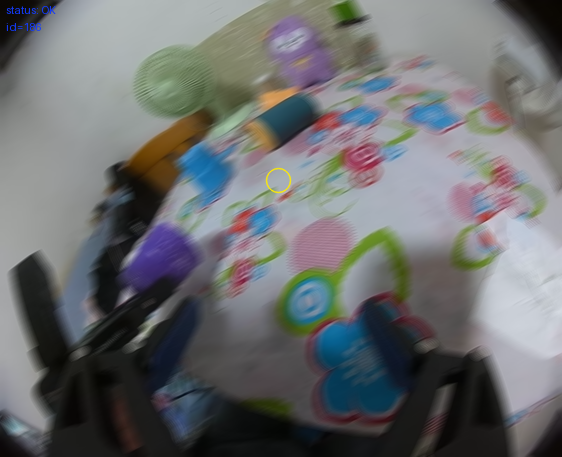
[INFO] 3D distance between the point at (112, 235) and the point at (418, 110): 144.5 cm
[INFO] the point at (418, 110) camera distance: 21.2 cm
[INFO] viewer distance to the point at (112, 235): 101.1 cm
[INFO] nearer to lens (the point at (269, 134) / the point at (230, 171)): the point at (269, 134)
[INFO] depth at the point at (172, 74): 35.4 cm
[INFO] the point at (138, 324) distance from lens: 12.4 cm
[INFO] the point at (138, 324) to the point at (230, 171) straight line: 28.6 cm
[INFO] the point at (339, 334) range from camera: 14.0 cm
